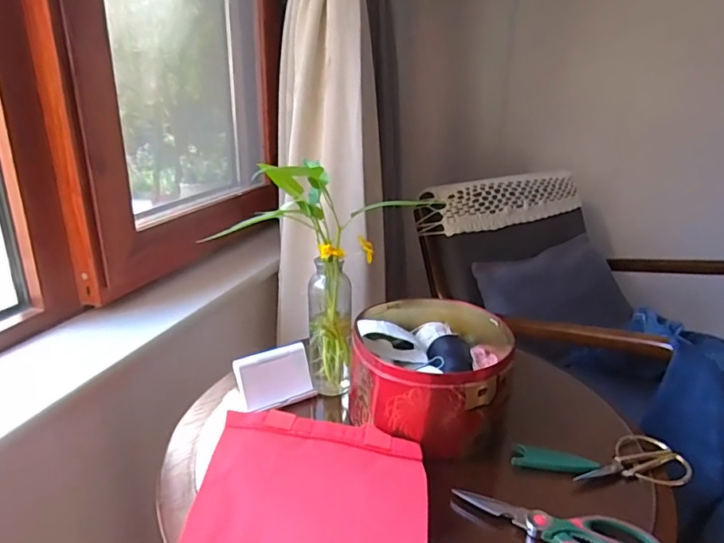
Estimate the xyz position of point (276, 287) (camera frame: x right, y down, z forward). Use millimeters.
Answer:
(-167, 32, 1027)

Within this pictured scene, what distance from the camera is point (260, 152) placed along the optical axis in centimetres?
119.6

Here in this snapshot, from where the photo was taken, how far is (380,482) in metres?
0.506

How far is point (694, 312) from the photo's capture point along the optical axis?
4.994 ft

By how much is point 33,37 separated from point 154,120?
669mm

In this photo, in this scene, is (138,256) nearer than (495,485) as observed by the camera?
No

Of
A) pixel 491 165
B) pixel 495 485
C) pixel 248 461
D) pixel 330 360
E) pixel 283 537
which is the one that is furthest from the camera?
pixel 491 165

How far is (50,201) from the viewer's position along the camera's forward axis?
727 mm

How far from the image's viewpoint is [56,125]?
713 millimetres

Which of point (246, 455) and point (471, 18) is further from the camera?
point (471, 18)

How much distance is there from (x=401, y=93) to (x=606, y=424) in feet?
4.771

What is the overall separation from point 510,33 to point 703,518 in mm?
1545

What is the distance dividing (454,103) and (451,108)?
0.020 metres

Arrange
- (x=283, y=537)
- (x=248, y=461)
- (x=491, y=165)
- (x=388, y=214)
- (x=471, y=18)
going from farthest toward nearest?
(x=491, y=165) → (x=471, y=18) → (x=388, y=214) → (x=248, y=461) → (x=283, y=537)

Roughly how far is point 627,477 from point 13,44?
89.5 cm

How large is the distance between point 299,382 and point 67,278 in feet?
1.224

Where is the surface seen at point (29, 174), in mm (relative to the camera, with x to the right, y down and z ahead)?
(-435, -127, 700)

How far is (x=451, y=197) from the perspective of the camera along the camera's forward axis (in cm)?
116.9

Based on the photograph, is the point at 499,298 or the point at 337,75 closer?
the point at 337,75

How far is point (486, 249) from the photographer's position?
3.987 feet

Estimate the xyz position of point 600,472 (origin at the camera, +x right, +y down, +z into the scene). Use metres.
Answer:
(0.267, 0.225, 0.560)

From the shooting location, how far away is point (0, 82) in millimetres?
652

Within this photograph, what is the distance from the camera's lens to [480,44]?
1764 mm
